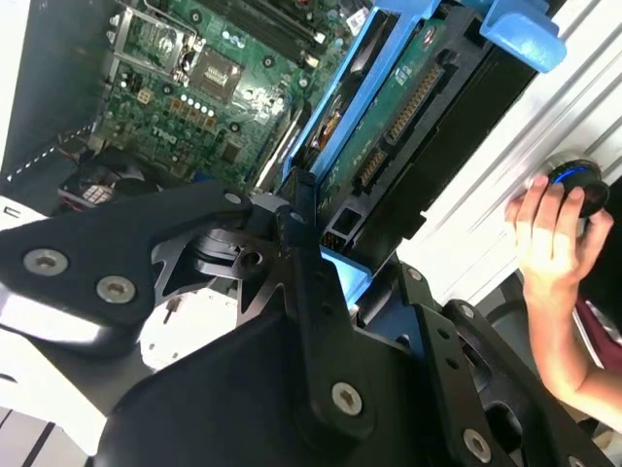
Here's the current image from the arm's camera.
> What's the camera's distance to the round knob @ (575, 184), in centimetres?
The camera is 40.3cm from the round knob @ (575, 184).
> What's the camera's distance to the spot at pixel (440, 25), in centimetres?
The camera is 10.8cm from the spot at pixel (440, 25).
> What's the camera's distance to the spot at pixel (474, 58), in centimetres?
The camera is 10.0cm from the spot at pixel (474, 58).
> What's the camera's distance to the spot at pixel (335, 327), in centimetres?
The camera is 7.8cm from the spot at pixel (335, 327).
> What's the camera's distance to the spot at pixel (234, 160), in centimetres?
The camera is 42.2cm from the spot at pixel (234, 160).
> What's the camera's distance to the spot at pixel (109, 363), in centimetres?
The camera is 6.5cm from the spot at pixel (109, 363).
